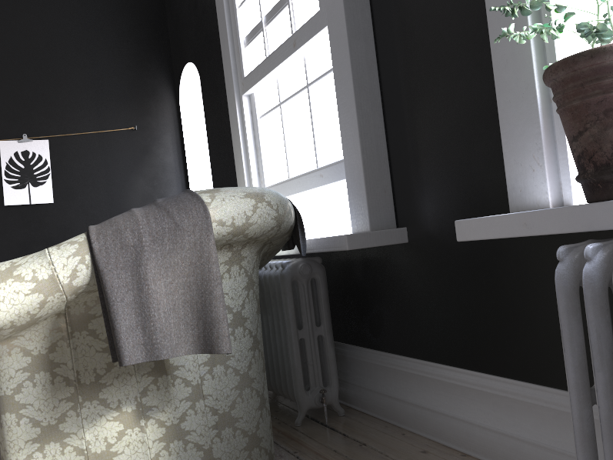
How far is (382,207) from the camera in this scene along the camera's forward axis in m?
3.01

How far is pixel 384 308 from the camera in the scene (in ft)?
10.6

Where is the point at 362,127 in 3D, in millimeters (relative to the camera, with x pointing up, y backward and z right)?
(450, -3001, 247)

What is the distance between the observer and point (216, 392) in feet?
8.19

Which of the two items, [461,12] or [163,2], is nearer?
[461,12]

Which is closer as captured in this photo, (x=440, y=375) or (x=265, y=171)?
(x=440, y=375)

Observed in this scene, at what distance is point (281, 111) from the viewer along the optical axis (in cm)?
408

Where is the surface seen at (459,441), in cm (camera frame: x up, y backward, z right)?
(-84, -268, 61)

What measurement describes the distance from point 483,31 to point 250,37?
222 centimetres

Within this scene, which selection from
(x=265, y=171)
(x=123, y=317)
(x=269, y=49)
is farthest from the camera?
(x=265, y=171)

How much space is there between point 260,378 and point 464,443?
0.84 metres

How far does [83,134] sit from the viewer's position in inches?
248

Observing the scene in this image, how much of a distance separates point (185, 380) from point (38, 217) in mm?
4214

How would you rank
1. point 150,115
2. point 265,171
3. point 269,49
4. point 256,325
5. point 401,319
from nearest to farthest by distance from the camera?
point 256,325 → point 401,319 → point 269,49 → point 265,171 → point 150,115

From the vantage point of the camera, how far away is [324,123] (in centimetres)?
356

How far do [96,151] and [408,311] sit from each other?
13.9 ft

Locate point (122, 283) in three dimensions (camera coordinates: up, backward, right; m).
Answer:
(-0.17, -2.13, -0.57)

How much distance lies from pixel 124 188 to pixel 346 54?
12.8 feet

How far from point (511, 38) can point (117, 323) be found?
4.65 ft

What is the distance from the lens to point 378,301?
3280 millimetres

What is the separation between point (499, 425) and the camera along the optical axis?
2.47 metres

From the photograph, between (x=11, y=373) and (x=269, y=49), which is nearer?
(x=11, y=373)

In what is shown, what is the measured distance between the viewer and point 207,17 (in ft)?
17.8
